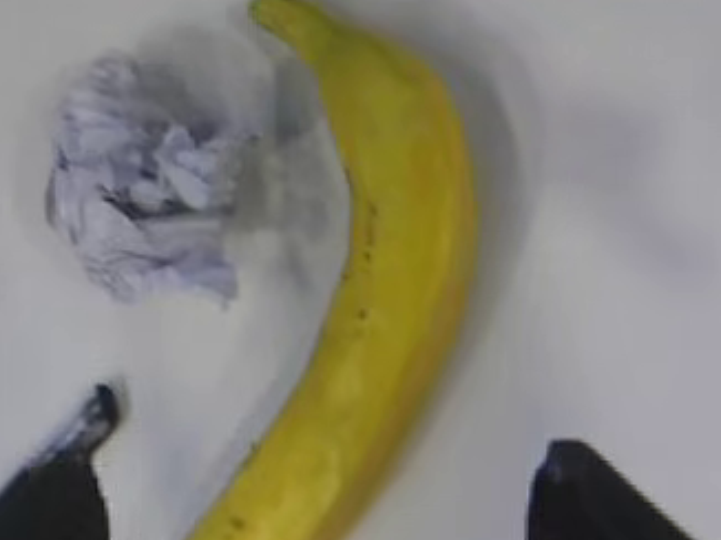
1. In which direction and by how much should the end effector translate sideways to align with the bluish waste paper @ (149, 162) (metres)?
0.041 m left
2. How far ahead of the fingertips is the bluish waste paper @ (149, 162), measured along the gripper's pointing direction (metres)?
0.190 m
3. What forward advance puts the fingertips level with the banana (metres)?
0.138 m
